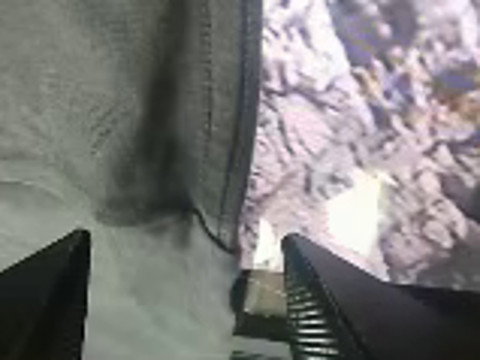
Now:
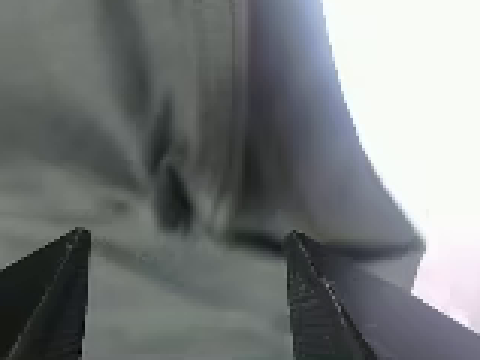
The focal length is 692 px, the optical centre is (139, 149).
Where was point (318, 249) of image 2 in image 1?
on the gripper
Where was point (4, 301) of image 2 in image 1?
on the gripper
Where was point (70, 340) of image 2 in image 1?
on the gripper
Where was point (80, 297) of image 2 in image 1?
on the gripper
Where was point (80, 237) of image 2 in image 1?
on the gripper
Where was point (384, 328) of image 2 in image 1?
on the gripper
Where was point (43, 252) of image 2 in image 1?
on the gripper
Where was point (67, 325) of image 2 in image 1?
on the gripper
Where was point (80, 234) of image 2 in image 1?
on the gripper
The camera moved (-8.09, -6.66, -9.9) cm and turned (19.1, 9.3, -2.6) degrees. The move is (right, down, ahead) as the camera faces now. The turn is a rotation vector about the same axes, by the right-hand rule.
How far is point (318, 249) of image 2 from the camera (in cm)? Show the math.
In image 1: it moves with the camera, so can't triangulate
Depth by eye ~ 15.2 cm
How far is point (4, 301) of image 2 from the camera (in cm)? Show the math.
In image 1: it moves with the camera, so can't triangulate
Depth by eye ~ 12.0 cm
